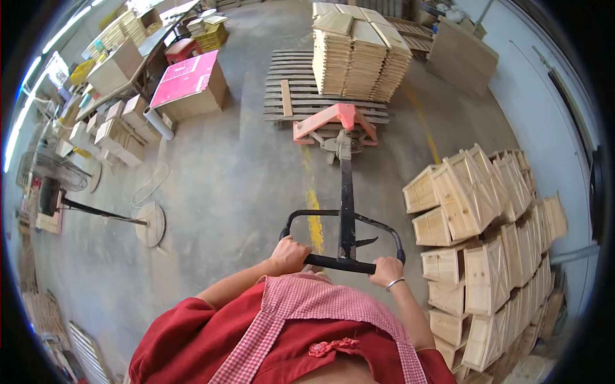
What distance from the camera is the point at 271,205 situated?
139.2cm

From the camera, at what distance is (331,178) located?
144.9cm

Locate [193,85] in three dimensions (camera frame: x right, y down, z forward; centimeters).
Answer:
(-86.2, -85.9, 119.0)

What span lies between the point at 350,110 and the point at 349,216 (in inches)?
28.76

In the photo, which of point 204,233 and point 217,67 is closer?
point 204,233

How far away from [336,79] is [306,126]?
470 millimetres

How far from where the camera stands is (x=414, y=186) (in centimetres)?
124.2

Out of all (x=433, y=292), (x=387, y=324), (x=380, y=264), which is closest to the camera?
(x=387, y=324)

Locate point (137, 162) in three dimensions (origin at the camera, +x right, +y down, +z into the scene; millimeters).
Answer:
(-1601, -311, 1381)

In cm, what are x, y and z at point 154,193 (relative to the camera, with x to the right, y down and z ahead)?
(-126.5, -1.4, 132.2)

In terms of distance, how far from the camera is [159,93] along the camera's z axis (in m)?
1.169

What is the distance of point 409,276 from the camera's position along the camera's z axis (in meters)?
1.263

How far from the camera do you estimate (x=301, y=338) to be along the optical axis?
0.176m

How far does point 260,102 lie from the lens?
1.488 m

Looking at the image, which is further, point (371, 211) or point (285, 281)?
point (371, 211)

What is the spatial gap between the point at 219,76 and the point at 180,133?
2.133ft

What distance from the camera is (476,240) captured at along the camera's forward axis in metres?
0.926

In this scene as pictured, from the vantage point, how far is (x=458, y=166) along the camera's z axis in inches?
32.06

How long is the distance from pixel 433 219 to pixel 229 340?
1.291 meters

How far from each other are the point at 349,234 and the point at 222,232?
0.988m

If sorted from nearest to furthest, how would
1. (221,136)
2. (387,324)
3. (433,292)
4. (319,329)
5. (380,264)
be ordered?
(319,329), (387,324), (380,264), (433,292), (221,136)

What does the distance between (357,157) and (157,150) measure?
1792 mm

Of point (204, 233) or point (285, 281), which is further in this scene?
point (204, 233)
